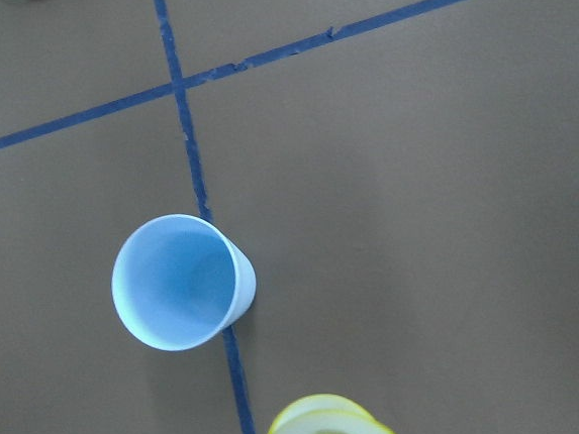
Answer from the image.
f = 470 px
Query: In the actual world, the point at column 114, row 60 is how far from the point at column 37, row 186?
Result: 0.12 m
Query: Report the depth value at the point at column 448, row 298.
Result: 0.32 m
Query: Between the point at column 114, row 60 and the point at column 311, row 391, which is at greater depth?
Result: The point at column 114, row 60
